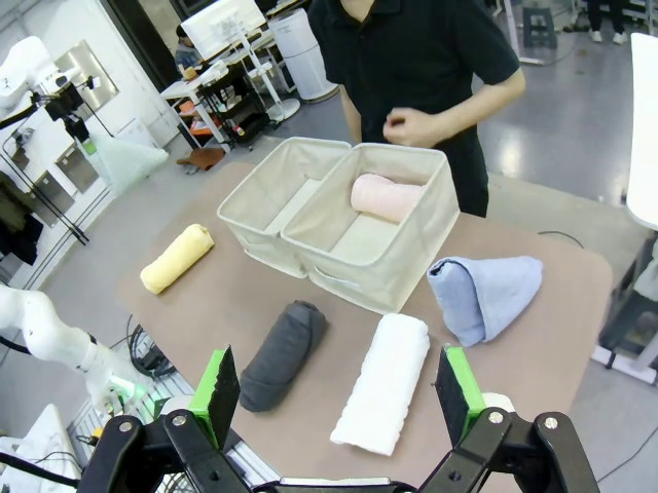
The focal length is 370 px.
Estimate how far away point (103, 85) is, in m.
3.369
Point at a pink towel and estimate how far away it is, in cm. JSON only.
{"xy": [387, 199], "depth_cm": 72.4}
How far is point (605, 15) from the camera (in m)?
2.489
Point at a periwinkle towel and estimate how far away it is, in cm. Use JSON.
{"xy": [480, 295], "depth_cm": 46.6}
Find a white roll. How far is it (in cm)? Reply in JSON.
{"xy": [371, 421], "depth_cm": 47.1}
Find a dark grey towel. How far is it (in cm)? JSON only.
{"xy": [293, 338], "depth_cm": 61.3}
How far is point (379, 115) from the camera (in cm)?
84.0
